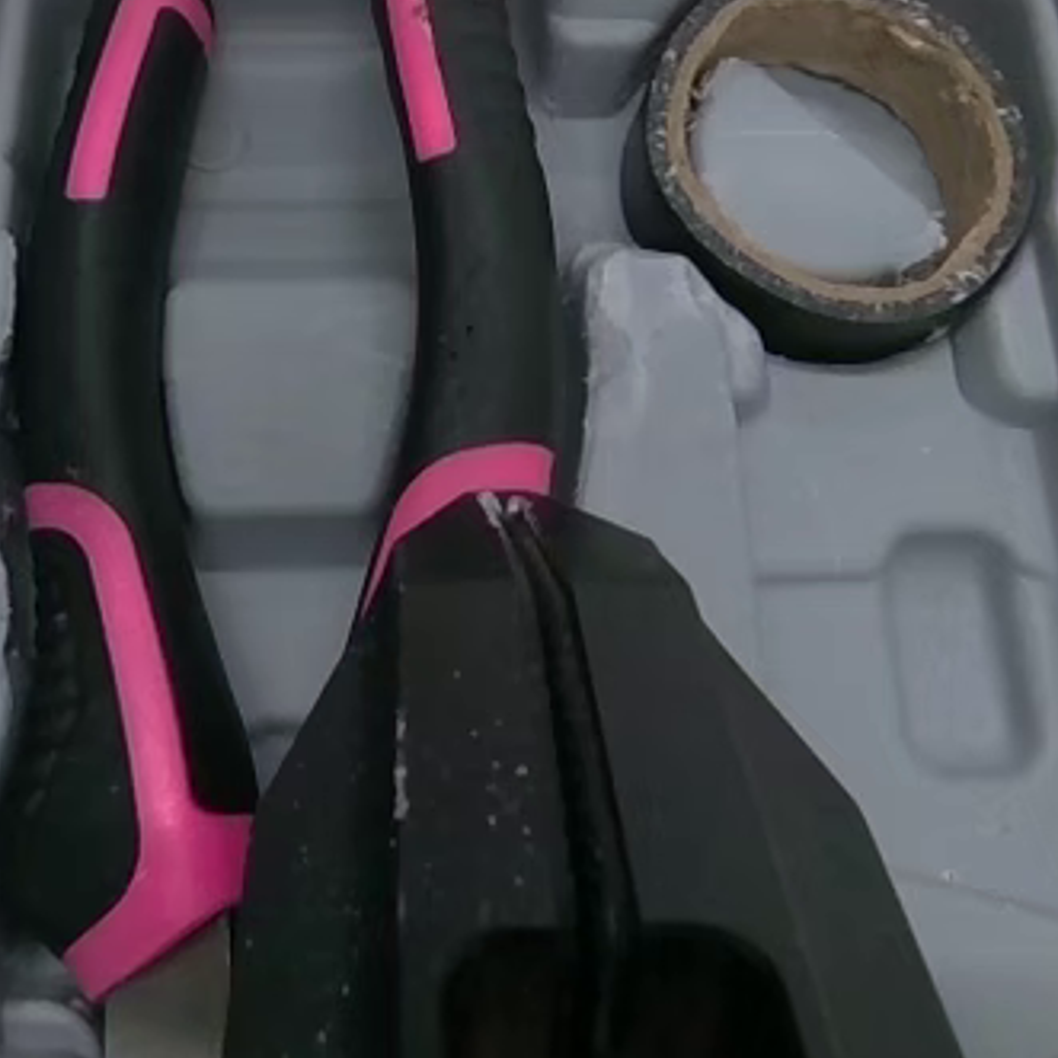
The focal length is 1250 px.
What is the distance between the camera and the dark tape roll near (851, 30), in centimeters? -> Measured from the camera, the dark tape roll near (851, 30) is 13.4 cm away.
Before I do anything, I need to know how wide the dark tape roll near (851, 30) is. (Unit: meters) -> The real-world width of the dark tape roll near (851, 30) is close to 0.042 m.
